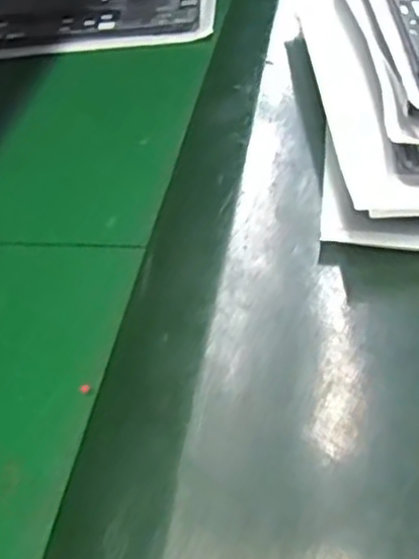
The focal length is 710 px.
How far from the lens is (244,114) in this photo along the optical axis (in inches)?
17.40

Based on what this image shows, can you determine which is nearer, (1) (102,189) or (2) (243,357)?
(2) (243,357)

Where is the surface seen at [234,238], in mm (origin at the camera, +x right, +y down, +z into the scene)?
(13, -21, 360)

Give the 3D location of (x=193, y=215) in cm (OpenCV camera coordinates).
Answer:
(-0.8, -3.5, 38.1)

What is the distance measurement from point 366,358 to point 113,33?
1.248 feet

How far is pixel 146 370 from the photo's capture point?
0.32 m

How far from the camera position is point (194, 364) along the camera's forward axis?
1.013ft

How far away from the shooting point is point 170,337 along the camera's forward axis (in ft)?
1.07

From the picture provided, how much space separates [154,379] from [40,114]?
0.943ft

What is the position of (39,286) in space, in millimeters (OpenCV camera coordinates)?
(-86, 3, 366)

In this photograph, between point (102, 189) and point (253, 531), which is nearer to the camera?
point (253, 531)

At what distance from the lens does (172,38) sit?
55.1cm

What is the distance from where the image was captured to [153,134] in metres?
0.46

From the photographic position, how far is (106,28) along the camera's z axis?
574 mm

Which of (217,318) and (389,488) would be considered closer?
(389,488)

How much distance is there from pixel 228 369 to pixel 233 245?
7.6 centimetres

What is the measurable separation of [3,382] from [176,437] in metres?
0.09

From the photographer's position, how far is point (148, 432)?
0.29m

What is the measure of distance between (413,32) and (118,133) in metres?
0.20

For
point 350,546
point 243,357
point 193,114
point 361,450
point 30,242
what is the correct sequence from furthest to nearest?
point 193,114, point 30,242, point 243,357, point 361,450, point 350,546

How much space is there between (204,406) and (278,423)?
30mm

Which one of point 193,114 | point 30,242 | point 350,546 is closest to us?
point 350,546

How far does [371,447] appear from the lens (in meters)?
0.28
